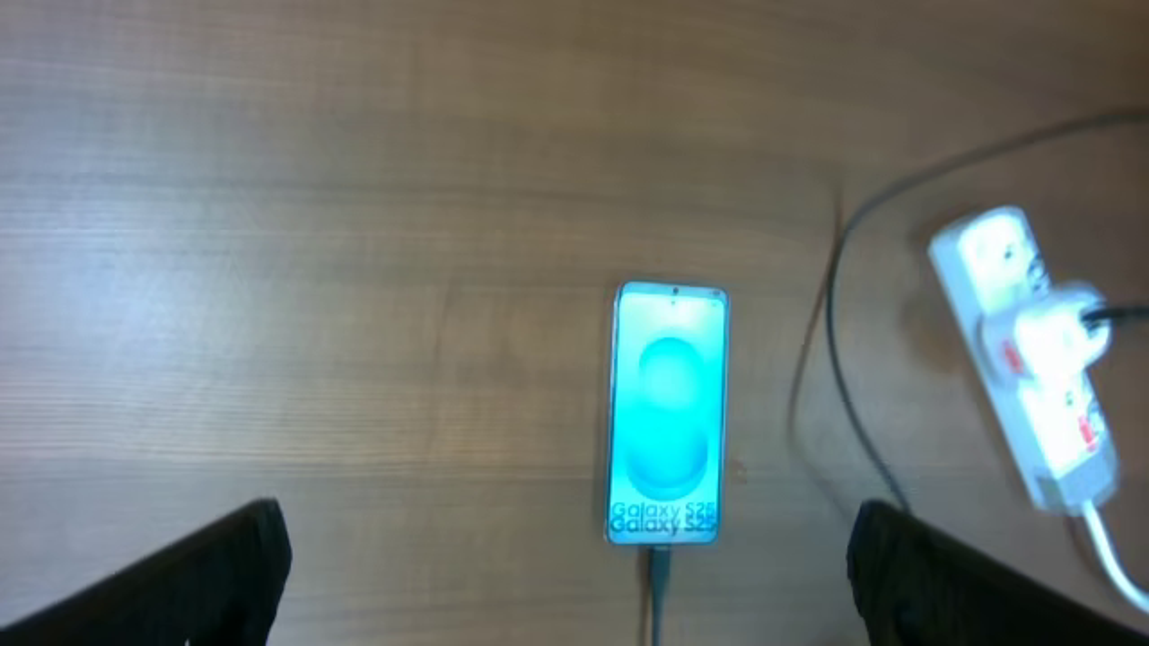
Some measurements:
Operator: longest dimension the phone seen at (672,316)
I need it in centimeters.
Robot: 15.1
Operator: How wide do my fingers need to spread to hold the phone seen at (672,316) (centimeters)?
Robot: 6.9
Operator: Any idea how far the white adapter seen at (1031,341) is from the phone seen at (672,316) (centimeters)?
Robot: 21.7
